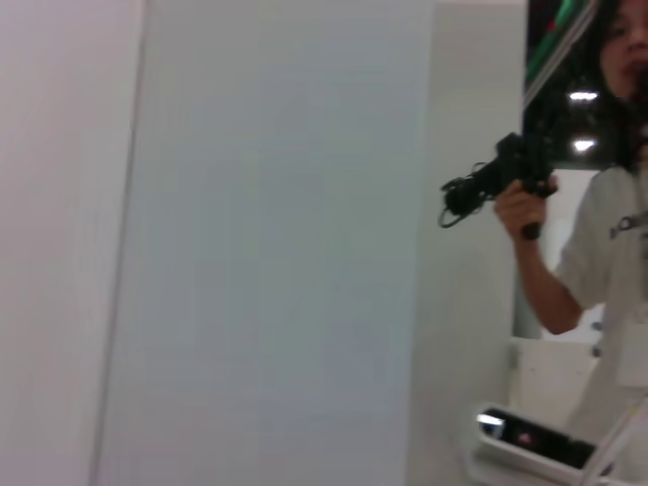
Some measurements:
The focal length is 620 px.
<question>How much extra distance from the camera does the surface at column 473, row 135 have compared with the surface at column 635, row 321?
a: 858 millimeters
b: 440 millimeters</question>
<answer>a</answer>
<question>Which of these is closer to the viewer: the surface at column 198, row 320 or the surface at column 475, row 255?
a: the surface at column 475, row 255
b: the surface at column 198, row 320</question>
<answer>b</answer>
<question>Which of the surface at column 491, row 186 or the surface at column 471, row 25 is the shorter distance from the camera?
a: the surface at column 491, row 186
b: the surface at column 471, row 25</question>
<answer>a</answer>
